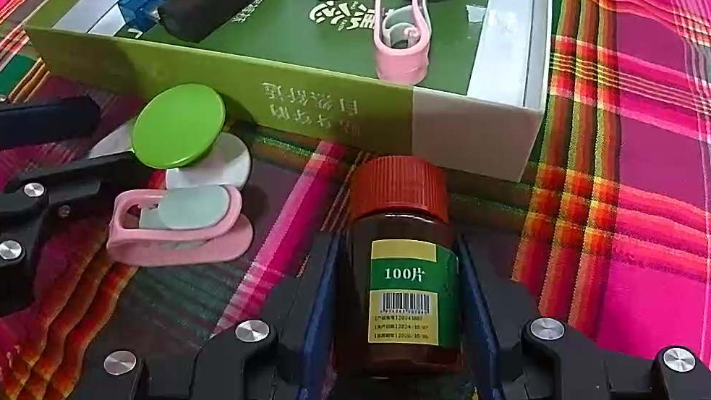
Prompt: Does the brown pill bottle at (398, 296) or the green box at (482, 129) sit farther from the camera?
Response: The green box.

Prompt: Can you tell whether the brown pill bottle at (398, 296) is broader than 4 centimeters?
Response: No.

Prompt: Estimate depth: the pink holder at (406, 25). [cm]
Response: 17.5 centimeters.

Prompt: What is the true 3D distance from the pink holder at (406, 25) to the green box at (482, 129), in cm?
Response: 6.7 centimeters.

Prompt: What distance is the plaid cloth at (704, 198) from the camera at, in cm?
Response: 13.6 centimeters.

